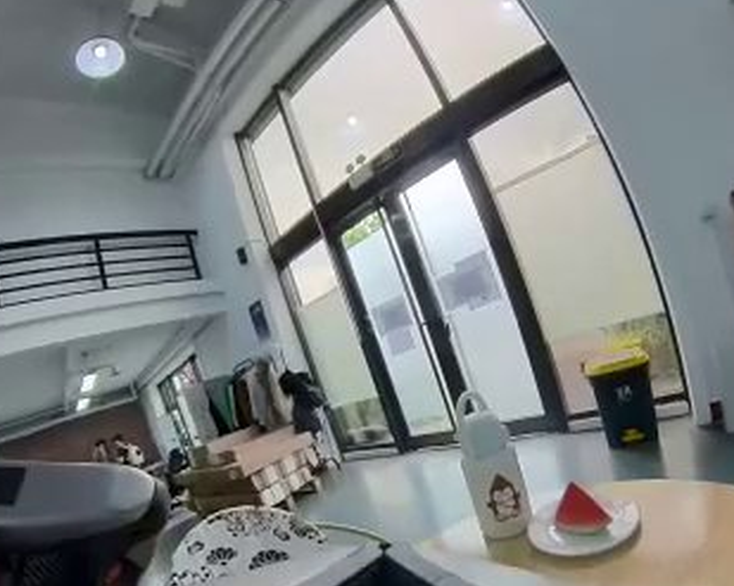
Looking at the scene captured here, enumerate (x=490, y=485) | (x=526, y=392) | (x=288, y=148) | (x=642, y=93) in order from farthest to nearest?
1. (x=288, y=148)
2. (x=526, y=392)
3. (x=642, y=93)
4. (x=490, y=485)

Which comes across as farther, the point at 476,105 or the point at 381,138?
the point at 381,138

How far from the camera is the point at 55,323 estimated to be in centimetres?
315.0

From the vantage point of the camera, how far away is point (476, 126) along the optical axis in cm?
259.6

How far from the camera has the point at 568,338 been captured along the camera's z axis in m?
2.270

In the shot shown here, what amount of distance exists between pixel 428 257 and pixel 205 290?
2985mm

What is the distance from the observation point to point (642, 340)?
1942 mm

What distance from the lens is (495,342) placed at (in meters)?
2.638

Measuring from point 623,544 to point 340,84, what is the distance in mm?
3972

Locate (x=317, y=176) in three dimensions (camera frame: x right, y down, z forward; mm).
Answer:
(-510, -1206, 3741)

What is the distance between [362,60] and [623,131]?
243.8cm

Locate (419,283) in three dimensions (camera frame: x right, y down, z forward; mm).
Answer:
(434, -86, 3015)

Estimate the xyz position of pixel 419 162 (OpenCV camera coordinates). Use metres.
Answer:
(0.410, -1.063, 2.906)

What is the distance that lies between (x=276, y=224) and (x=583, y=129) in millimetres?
3262

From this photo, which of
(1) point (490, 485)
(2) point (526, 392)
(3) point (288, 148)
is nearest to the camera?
(1) point (490, 485)

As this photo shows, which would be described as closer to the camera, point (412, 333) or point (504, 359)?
point (504, 359)

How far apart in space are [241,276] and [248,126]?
1888 millimetres

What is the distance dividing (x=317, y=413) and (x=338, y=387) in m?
0.564

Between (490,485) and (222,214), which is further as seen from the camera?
(222,214)

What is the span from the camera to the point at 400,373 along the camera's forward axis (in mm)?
3239

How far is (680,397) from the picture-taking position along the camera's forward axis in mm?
1740

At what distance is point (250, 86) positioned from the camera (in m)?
3.814

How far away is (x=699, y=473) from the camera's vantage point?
1.080 m
